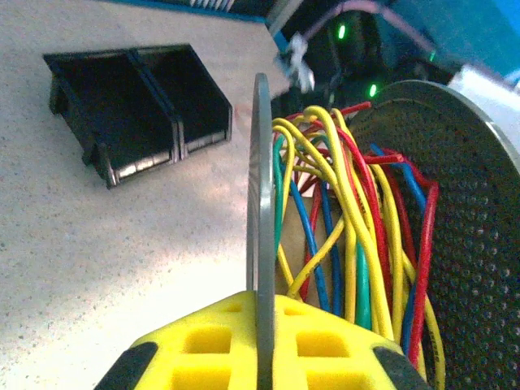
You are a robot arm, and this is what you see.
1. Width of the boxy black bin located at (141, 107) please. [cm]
About 23.9 centimeters.
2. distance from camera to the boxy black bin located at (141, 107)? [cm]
About 49.6 centimeters.
